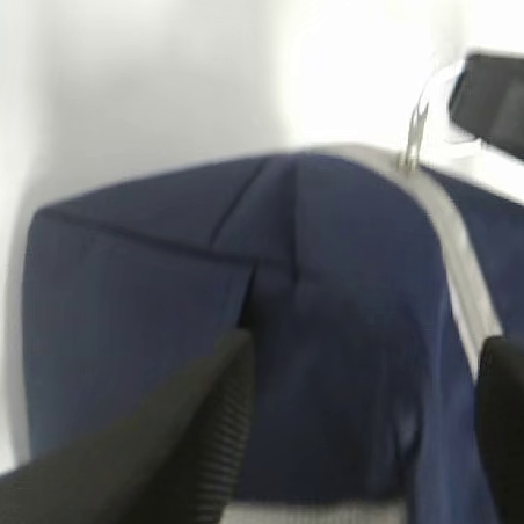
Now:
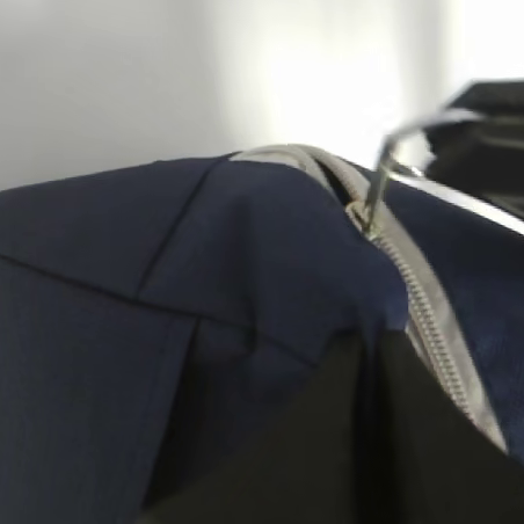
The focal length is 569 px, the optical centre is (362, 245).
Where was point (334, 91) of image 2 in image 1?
[376, 123]
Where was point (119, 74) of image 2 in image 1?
[199, 101]
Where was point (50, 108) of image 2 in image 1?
[144, 125]
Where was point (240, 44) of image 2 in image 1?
[296, 81]
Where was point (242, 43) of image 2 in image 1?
[298, 80]
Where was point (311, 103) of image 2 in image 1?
[355, 133]
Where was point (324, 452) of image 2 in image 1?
on the gripper
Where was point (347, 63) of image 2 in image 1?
[387, 99]
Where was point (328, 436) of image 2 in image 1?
on the gripper
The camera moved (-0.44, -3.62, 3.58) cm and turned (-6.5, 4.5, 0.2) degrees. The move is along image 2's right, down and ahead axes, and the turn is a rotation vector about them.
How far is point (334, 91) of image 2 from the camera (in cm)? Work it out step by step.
Same point in image 1: (376, 123)
Lens distortion: small
Corrected for the turn = (376, 123) rotated by (6.5, -4.5, -0.2) degrees = (330, 53)
Disparity in y = 53 - 91 = -38 px
Pixels from centre = 53 - 245 = -192 px
Depth = (focal length × move down - pixels from centre × move ahead) / disparity = (569 × (-3.62) - (-192) × 3.58) / (-38) = (-2059.78 - (-687.36)) / (-38) = -1372.42 / (-38) = 36.1 cm
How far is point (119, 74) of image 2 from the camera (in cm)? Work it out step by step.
Same point in image 1: (199, 101)
Lens distortion: small
Corrected for the turn = (199, 101) rotated by (6.5, -4.5, -0.2) degrees = (142, 26)
Disparity in y = 26 - 74 = -48 px
Pixels from centre = 26 - 245 = -219 px
Depth = (focal length × move down - pixels from centre × move ahead) / disparity = (569 × (-3.62) - (-219) × 3.58) / (-48) = (-2059.78 - (-784.02)) / (-48) = -1275.76 / (-48) = 26.6 cm
